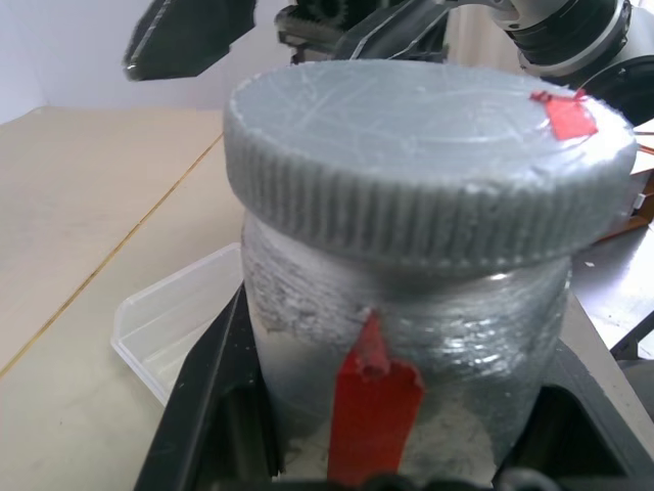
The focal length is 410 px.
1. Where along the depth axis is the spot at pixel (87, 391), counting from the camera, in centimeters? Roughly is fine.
22 cm
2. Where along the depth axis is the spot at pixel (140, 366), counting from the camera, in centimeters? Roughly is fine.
23 cm
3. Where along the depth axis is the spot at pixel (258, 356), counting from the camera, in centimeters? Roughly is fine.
6 cm
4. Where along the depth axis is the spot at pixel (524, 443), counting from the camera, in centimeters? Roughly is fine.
7 cm
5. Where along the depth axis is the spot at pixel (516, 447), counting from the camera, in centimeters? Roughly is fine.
7 cm
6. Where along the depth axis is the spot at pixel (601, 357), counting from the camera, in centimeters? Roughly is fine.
23 cm
